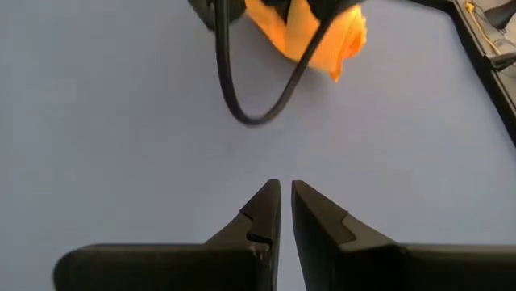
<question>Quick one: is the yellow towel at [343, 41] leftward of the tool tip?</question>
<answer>no</answer>
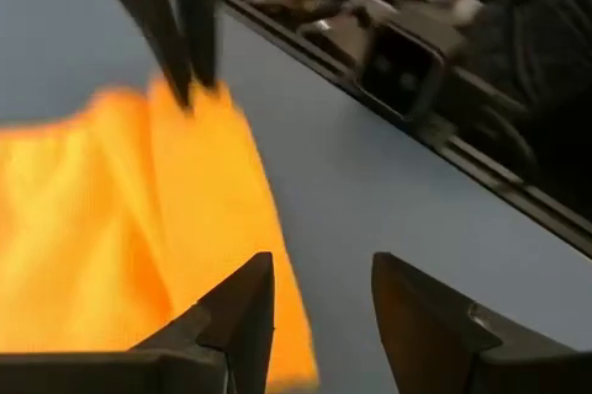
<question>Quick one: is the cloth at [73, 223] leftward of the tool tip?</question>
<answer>yes</answer>
